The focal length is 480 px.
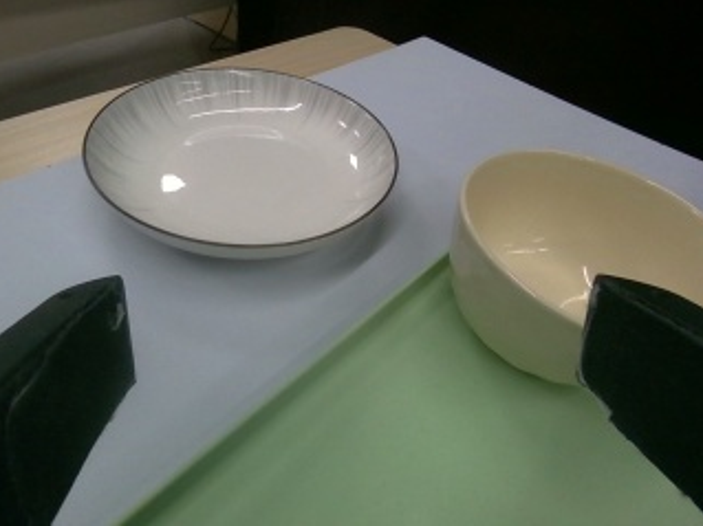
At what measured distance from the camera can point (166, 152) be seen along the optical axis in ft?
0.95

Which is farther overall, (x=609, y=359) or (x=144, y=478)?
(x=144, y=478)

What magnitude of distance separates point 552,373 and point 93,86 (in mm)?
1563

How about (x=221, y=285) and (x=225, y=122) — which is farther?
(x=225, y=122)

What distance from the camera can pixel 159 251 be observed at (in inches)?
9.49

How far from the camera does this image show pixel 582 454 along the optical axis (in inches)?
8.09

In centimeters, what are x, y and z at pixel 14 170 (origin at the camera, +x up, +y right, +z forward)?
(6.2, -22.6, 29.6)

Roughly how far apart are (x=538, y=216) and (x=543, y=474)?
130 millimetres

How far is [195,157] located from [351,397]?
0.18 m

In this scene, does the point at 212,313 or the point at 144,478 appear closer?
the point at 144,478

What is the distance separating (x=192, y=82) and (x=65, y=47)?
1.28m

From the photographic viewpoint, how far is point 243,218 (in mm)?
264

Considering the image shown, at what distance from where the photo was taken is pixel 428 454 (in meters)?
0.19

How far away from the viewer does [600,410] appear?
223 mm

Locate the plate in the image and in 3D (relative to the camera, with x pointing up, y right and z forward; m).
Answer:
[241,157], at (0.068, -0.071, 0.302)

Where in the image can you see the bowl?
(600,263)

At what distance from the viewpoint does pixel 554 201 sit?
26.0cm

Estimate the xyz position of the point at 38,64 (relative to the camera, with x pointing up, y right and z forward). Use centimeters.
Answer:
(55.8, -87.7, 124.5)

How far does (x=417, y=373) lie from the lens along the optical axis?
21.7cm
